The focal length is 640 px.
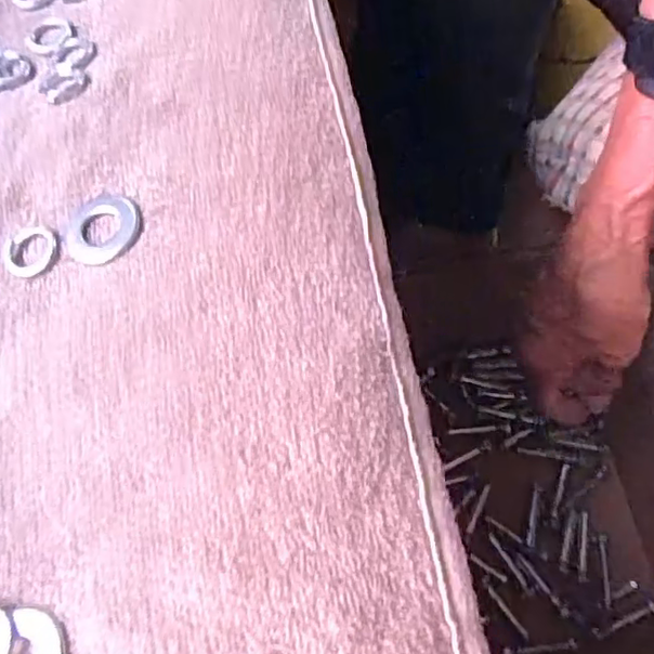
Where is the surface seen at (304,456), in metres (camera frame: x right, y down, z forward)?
(-0.004, 0.024, 0.117)

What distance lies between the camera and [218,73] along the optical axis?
0.152m

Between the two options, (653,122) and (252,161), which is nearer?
(252,161)

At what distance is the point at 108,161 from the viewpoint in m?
0.144

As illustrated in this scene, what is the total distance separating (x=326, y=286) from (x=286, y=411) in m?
0.030

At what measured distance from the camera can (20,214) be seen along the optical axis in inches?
5.67

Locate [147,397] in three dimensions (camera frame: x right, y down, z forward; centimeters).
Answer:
(-3.3, 1.3, 11.9)

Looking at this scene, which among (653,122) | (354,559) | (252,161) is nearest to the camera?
(354,559)

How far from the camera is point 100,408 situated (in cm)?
11.9

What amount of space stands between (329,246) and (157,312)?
3.9 cm

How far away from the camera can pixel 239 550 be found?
10.9cm

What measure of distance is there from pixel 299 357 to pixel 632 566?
0.494m

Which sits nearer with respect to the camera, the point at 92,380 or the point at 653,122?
the point at 92,380

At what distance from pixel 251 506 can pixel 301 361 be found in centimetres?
2.9

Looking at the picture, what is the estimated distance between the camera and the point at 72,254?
136 mm

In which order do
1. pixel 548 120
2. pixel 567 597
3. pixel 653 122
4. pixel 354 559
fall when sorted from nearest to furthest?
pixel 354 559, pixel 653 122, pixel 548 120, pixel 567 597

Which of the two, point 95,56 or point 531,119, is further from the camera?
point 531,119

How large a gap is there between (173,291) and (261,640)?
0.065 meters

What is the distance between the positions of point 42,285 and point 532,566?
49.2cm

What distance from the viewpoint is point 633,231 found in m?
0.306

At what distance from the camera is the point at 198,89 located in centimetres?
15.0

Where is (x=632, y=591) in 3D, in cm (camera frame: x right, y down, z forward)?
(23.9, 20.7, 50.4)

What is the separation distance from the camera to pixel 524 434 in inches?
21.96
